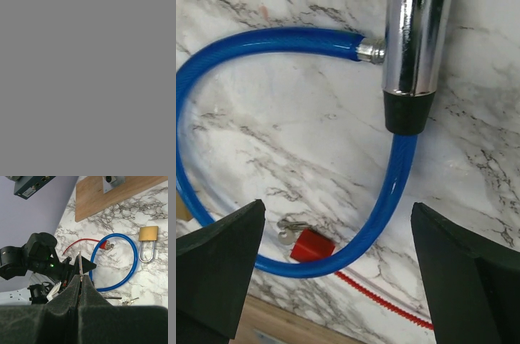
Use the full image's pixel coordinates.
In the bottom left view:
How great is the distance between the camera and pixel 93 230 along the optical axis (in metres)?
0.656

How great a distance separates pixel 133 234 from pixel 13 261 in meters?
0.377

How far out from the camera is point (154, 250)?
462mm

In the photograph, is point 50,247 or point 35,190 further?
point 35,190

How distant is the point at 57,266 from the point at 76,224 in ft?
1.123

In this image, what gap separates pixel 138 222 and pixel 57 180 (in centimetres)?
51.6

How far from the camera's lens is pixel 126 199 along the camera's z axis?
572 millimetres

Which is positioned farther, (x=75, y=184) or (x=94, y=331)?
(x=75, y=184)

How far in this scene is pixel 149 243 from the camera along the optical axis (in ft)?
1.566

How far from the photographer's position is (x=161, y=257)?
17.41 inches

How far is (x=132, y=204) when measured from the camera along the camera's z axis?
21.71 inches

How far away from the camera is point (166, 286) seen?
41.9cm

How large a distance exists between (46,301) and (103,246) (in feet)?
0.997

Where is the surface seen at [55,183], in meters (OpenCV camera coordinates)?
(-0.148, -0.400, 0.804)

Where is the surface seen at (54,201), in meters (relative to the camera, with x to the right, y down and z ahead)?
(-0.157, -0.313, 0.836)

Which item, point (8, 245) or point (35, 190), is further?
point (8, 245)

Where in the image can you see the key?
(80, 263)

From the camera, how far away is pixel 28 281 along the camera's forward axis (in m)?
0.914

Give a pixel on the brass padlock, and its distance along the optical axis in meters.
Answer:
(147, 233), 0.473 meters
